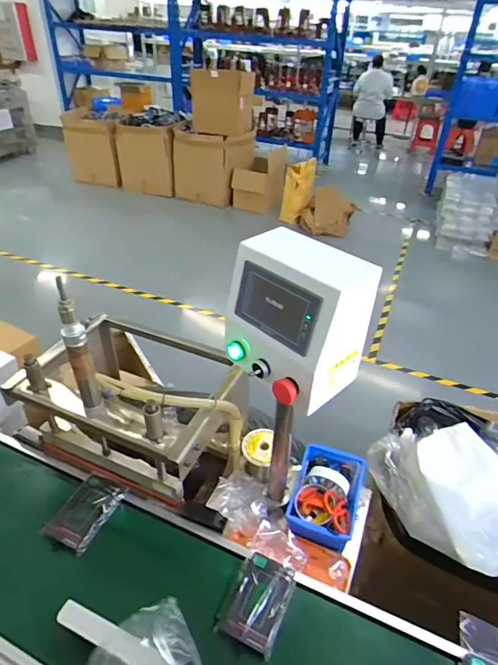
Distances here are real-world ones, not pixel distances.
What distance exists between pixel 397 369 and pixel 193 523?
1.738 meters

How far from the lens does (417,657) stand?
0.632 m

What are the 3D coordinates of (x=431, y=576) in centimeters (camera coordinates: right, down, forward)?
(41.2, 54.9, 95.8)

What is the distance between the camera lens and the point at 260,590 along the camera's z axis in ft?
2.284

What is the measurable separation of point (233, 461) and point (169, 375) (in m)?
1.223

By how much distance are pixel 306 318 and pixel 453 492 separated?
2.425 ft

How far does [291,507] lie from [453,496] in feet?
1.395

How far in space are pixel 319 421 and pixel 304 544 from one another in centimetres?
116.3

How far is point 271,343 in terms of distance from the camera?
60.5 centimetres

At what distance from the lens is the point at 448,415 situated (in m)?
1.358

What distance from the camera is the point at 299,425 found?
203.5 cm

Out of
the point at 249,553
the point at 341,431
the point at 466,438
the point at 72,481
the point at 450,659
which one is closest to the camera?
the point at 450,659

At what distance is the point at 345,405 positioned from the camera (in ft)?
6.124

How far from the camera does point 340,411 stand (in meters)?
1.900

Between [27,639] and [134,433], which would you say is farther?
[27,639]

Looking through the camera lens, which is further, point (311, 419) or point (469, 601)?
point (311, 419)

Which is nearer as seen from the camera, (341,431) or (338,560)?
(338,560)

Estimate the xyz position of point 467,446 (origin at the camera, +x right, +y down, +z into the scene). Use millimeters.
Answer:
(552, 287, 1074)

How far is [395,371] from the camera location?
2.292 m

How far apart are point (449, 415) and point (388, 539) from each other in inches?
19.30

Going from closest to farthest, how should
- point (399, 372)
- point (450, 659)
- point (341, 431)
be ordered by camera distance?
point (450, 659) → point (341, 431) → point (399, 372)

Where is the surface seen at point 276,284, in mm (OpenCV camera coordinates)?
(37, -64, 569)

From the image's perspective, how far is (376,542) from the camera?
1.101 m
